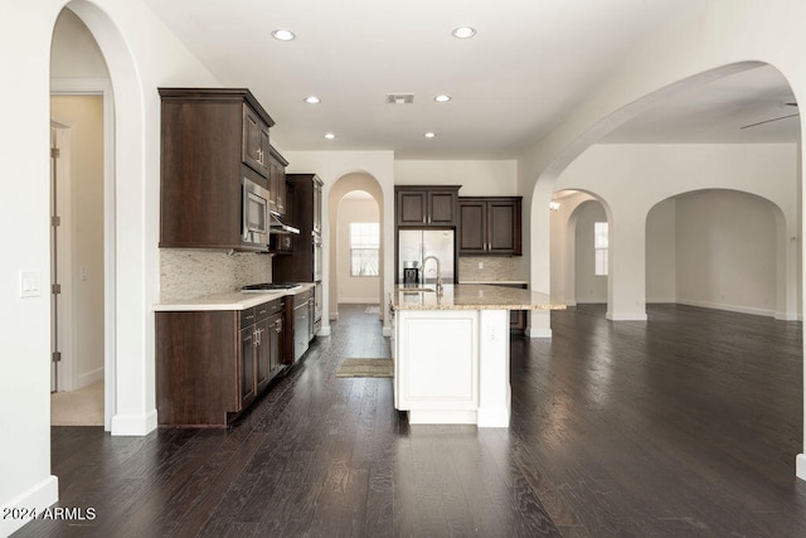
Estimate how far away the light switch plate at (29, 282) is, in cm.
219.1
